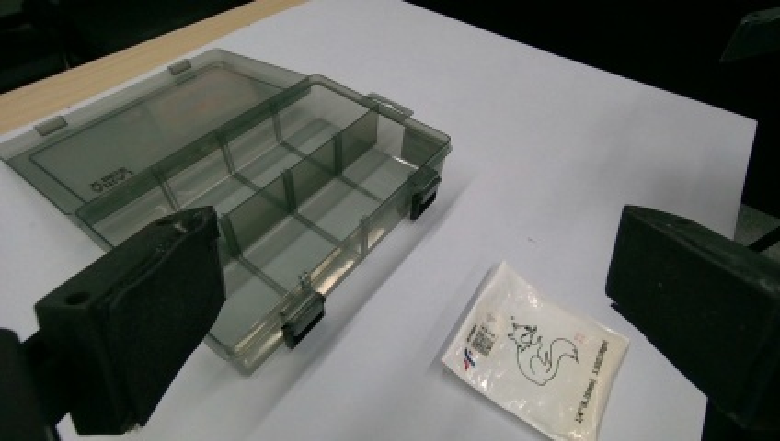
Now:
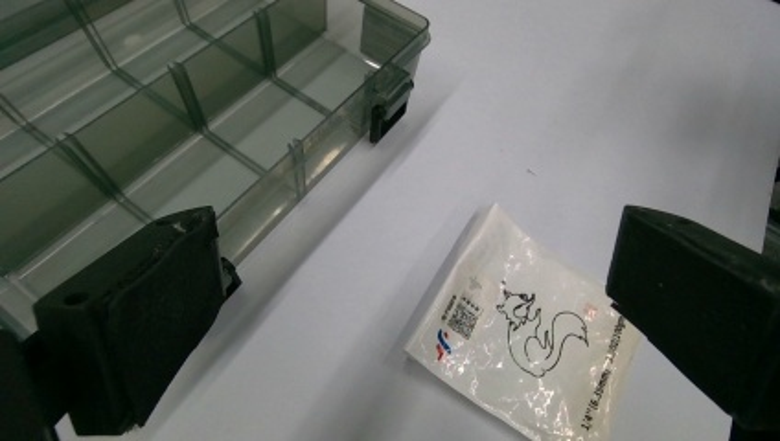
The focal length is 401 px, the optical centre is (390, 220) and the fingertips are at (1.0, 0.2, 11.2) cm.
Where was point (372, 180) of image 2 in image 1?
[413, 246]
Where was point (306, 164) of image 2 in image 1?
[368, 234]
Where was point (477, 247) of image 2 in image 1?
[491, 291]
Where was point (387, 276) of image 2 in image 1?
[426, 313]
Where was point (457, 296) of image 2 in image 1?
[477, 325]
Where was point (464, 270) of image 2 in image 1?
[482, 307]
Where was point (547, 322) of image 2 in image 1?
[546, 346]
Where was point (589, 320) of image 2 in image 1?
[579, 345]
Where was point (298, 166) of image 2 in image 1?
[365, 234]
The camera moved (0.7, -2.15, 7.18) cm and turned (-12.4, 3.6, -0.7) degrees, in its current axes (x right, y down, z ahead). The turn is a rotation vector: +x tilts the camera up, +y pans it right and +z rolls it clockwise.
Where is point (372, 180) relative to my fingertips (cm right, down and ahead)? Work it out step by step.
Match in image 1: (413, 246)
Lens distortion: small
Corrected for the turn = (413, 246) rotated by (12.4, -3.6, 0.7) degrees = (388, 159)
Disparity in y = 159 - 180 = -21 px
Pixels from centre = 159 - 220 = -61 px
Depth = (focal length * move down - pixels from centre * move ahead) / disparity = (401 * (-2.15) - (-61) * 7.18) / (-21) = (-862.15 - (-437.98)) / (-21) = -424.17 / (-21) = 20.2 cm
Right of the camera = (x - centre x) * depth / focal length = (372 - 390) * 20.2 / 401 = -0.9 cm
Down from the camera = (y - centre y) * depth / focal length = (180 - 220) * 20.2 / 401 = -2.0 cm
Offset = (right, down, depth) - fingertips = (-0.9, -2.0, 20.2) - (1.0, 0.2, 11.2) = (-1.9, -2.2, 9.0) cm
Between the fingers? no
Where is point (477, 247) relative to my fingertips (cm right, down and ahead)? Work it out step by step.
Match in image 1: (491, 291)
Lens distortion: small
Corrected for the turn = (491, 291) rotated by (12.4, -3.6, 0.7) degrees = (463, 204)
Disparity in y = 204 - 247 = -43 px
Pixels from centre = 204 - 220 = -16 px
Depth = (focal length * move down - pixels from centre * move ahead) / disparity = (401 * (-2.15) - (-16) * 7.18) / (-43) = (-862.15 - (-114.88)) / (-43) = -747.27 / (-43) = 17.4 cm
Right of the camera = (x - centre x) * depth / focal length = (477 - 390) * 17.4 / 401 = 3.8 cm
Down from the camera = (y - centre y) * depth / focal length = (247 - 220) * 17.4 / 401 = 1.2 cm
Offset = (right, down, depth) - fingertips = (3.8, 1.2, 17.4) - (1.0, 0.2, 11.2) = (2.8, 1.0, 6.2) cm
Between the fingers? no
